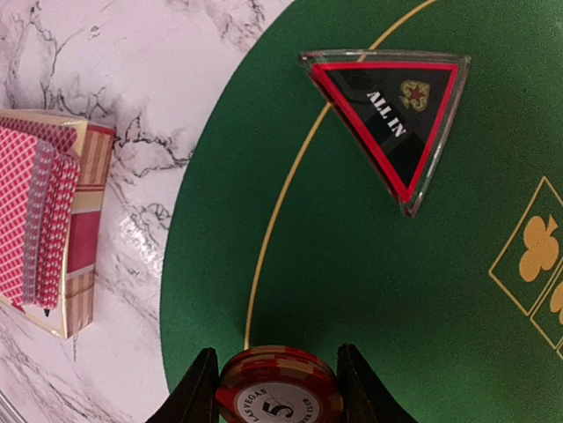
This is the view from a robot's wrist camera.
<question>How far away does point 237,156 sit from the point where this was shot in metres?</question>
<answer>0.109 m or so.</answer>
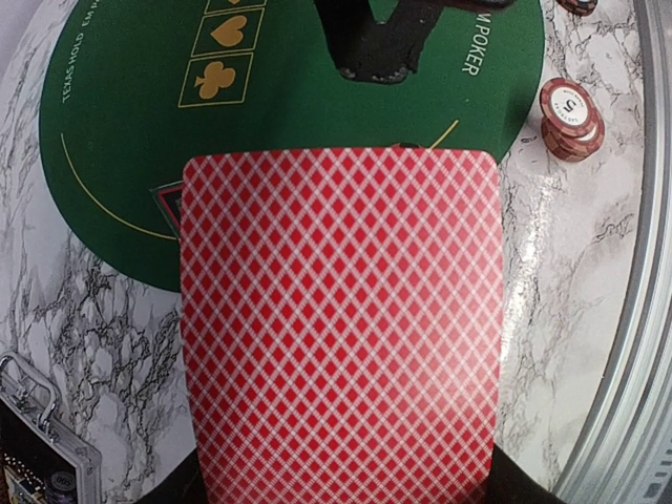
<question>How far away does point 89,79 sit from the point where this was shot in metres?</question>
<answer>0.246 m or so.</answer>
